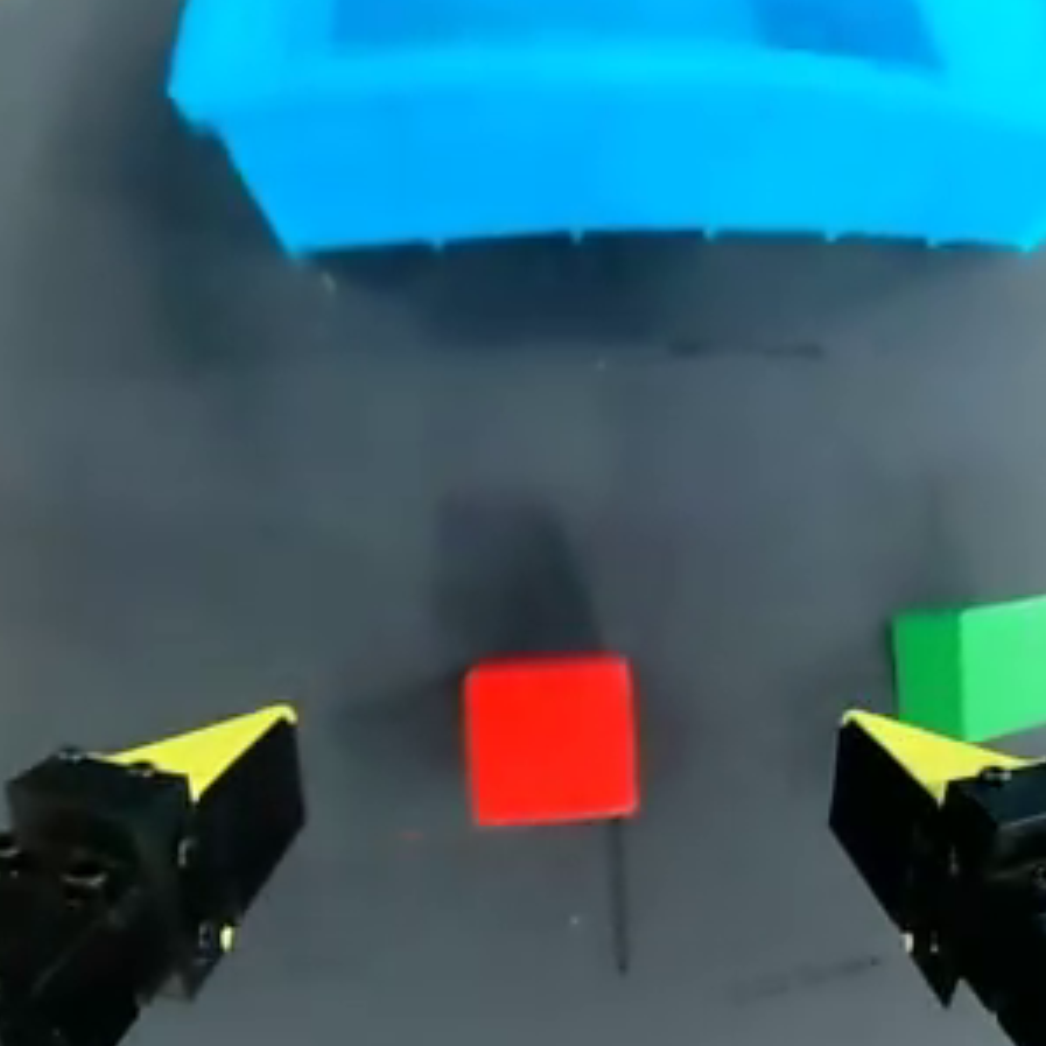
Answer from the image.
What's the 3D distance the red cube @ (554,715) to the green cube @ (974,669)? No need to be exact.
9 cm

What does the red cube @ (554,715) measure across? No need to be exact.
3 cm

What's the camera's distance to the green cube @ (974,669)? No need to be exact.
14 cm

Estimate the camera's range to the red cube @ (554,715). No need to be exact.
13 cm

